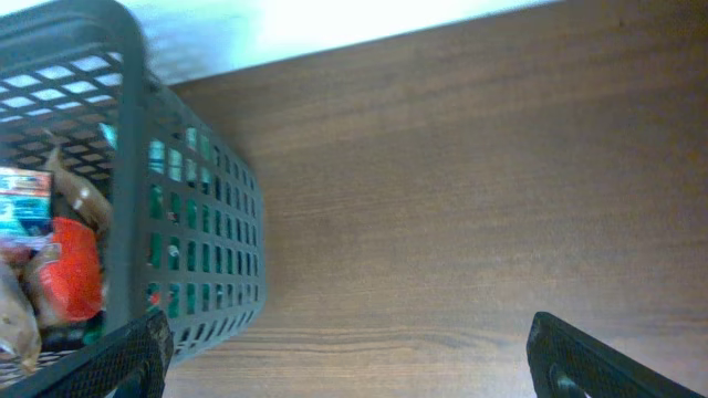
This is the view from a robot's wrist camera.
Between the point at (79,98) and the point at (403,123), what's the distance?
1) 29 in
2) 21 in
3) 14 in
3

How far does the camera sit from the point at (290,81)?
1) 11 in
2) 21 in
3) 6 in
2

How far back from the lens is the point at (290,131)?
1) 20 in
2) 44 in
1

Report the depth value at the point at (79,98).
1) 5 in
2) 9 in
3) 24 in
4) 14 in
4

